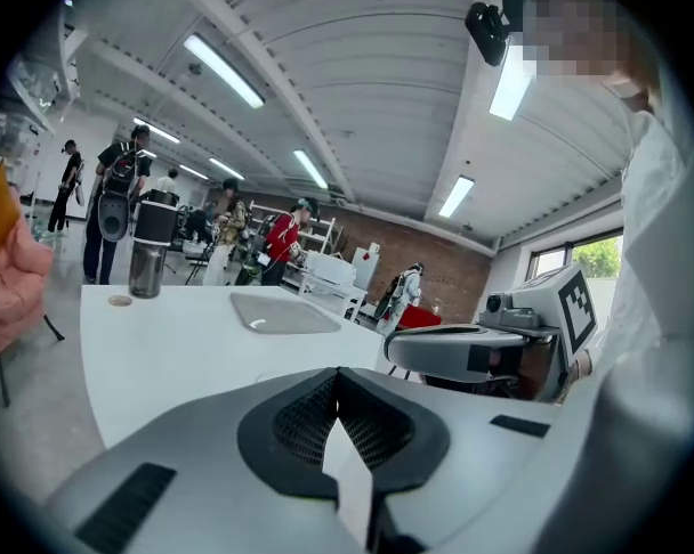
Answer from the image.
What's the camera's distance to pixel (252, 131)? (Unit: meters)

Somewhere near 2.58 metres.

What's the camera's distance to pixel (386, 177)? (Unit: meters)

Somewhere near 3.11 metres.

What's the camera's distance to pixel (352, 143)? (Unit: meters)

Somewhere near 2.41 metres.

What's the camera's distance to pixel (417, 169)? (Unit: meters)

Somewhere near 2.52 metres.

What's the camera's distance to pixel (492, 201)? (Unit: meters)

Somewhere near 2.32 metres.

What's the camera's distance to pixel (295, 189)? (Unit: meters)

Somewhere near 4.57 metres.

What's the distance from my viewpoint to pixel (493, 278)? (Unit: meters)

It's 3.28 metres away.

